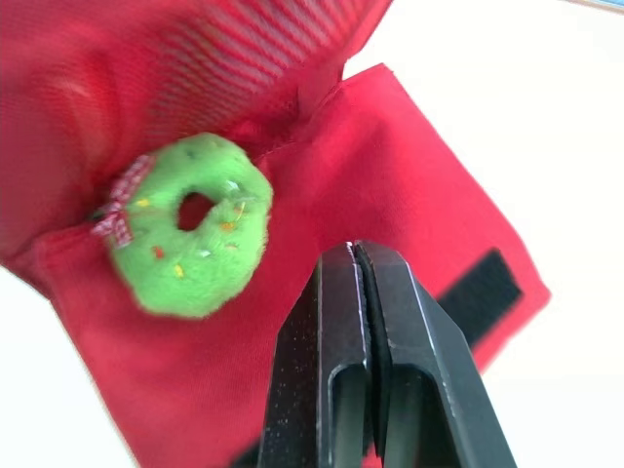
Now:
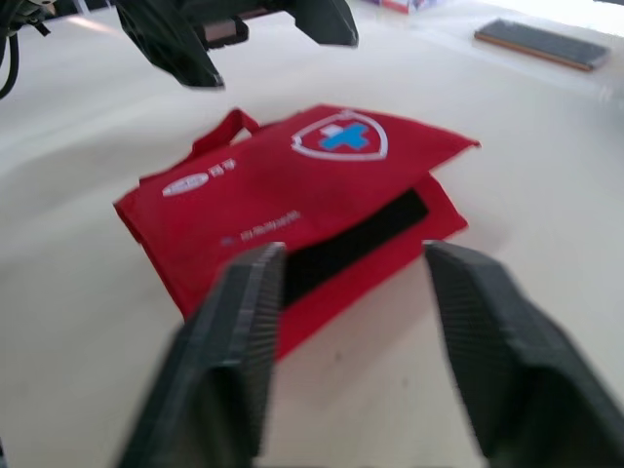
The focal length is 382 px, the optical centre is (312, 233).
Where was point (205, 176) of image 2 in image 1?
moved
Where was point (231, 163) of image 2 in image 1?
moved
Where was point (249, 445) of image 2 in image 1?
on the gripper
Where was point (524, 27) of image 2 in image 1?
out of view
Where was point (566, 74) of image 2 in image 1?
out of view
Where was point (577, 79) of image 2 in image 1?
out of view
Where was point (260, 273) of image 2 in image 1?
on the gripper
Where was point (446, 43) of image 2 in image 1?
out of view
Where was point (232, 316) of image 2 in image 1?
on the gripper
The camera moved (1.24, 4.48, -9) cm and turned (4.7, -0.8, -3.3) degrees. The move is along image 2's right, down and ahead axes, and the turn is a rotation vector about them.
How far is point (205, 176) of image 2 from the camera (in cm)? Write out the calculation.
Match in image 1: it moved, so can't triangulate
Estimated depth: about 24.6 cm
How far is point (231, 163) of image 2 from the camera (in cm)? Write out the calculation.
Match in image 1: it moved, so can't triangulate
Estimated depth: about 25.2 cm
